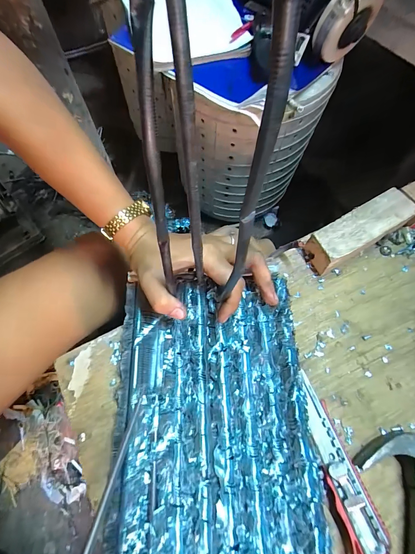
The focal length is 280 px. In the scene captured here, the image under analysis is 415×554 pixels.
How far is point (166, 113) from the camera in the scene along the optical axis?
0.63 meters

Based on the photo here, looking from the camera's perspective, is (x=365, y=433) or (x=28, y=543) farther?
(x=28, y=543)

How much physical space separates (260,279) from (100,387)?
7.42 inches

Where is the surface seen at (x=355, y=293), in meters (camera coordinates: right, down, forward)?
(0.159, 0.017, 0.311)

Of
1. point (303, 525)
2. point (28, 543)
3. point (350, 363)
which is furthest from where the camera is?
point (28, 543)

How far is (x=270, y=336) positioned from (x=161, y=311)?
0.11 meters

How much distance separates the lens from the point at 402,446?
0.783ft

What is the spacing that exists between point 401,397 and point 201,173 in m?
0.47

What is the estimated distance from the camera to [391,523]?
0.24 metres

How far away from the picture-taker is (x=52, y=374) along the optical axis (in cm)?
58.2

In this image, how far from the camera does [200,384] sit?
0.26 metres

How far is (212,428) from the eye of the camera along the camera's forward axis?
0.812 ft

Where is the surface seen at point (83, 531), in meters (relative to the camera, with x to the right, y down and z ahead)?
(-0.216, 0.438, 0.501)

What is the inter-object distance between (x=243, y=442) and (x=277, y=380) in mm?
58

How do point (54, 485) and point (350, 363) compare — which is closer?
point (350, 363)

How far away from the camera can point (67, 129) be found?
0.766ft

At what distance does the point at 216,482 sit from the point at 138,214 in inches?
9.68

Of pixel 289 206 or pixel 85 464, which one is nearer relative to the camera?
pixel 85 464

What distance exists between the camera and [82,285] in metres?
0.39

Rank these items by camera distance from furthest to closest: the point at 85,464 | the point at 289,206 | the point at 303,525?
the point at 289,206 → the point at 85,464 → the point at 303,525

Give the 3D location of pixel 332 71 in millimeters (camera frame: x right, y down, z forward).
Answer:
(185, -306, 409)

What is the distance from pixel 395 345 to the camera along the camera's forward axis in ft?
0.95

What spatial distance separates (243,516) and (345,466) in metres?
0.09
